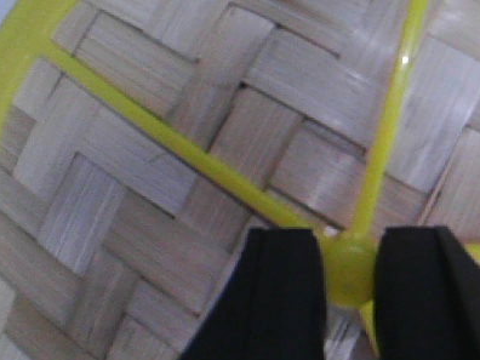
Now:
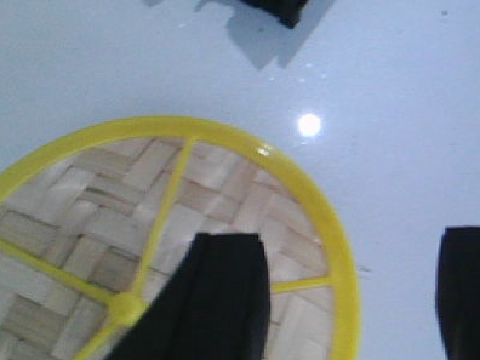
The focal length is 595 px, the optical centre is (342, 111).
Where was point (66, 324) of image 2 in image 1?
[224, 262]
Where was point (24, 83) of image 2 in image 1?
out of view
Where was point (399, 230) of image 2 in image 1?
out of view
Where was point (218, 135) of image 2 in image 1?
out of view
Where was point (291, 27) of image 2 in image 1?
out of view
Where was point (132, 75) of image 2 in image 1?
out of view
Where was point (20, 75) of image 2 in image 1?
out of view
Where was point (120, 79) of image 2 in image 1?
out of view
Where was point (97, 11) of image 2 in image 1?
out of view
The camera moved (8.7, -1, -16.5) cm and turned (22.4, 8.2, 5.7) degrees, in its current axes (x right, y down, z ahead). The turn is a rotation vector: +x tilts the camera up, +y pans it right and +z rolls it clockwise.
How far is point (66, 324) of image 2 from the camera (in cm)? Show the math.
In image 1: (224, 262)
Lens distortion: small
Corrected for the turn = (224, 262) rotated by (-22.4, -8.2, -5.7) degrees = (128, 589)
Shift in y = 589 - 324 = 265 px
Pixels from centre = 589 - 111 = 478 px
Depth = (focal length × move down - pixels from centre × move ahead) / shift = (595 × (-1) - 478 × (-16.5)) / 265 = (-595 - (-7887)) / 265 = 7292 / 265 = 27.5 cm
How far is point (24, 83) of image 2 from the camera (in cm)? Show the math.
In image 1: out of view, so can't triangulate
Depth ≈ 50.3 cm
